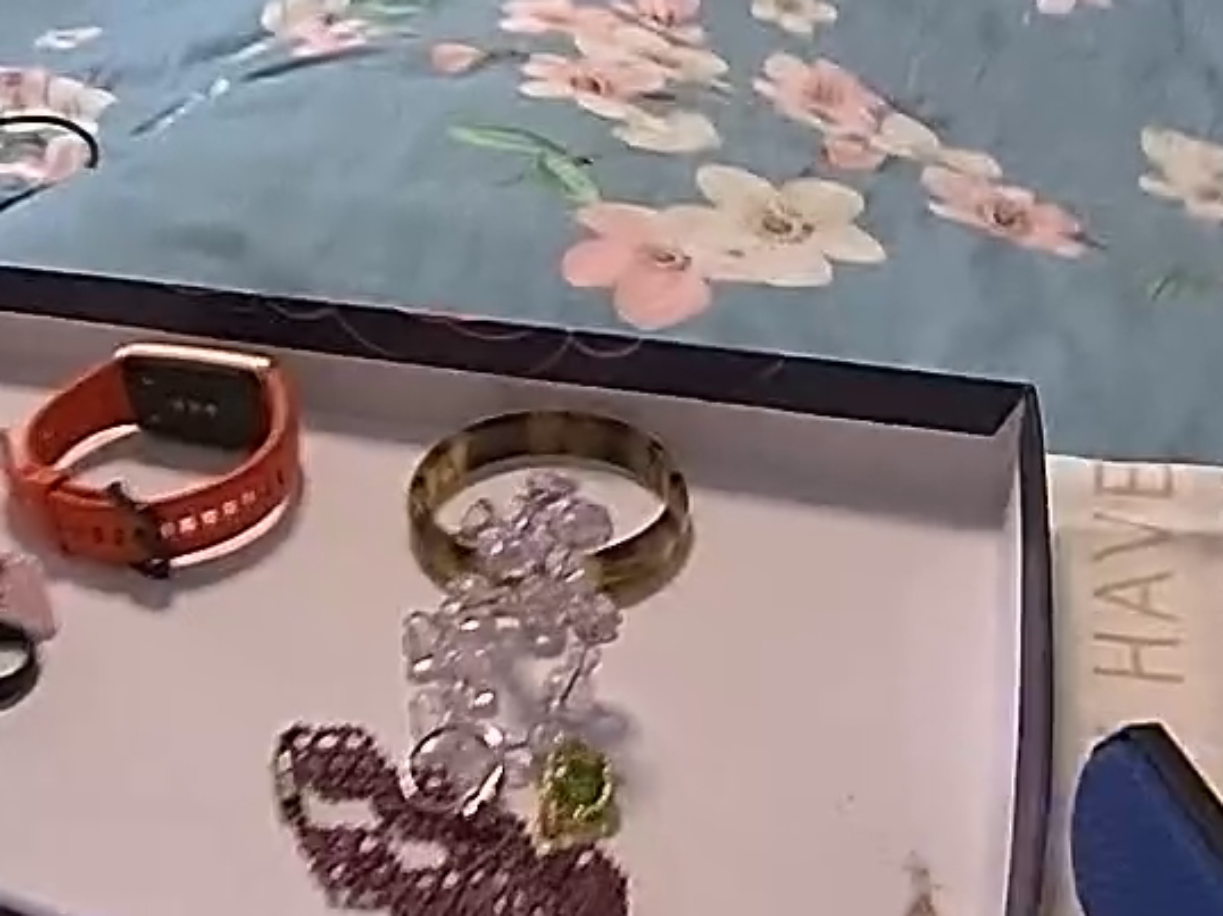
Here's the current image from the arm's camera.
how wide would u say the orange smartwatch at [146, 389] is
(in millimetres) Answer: Looks like 70 mm.
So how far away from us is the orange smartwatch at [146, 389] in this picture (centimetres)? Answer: About 33.8 cm.
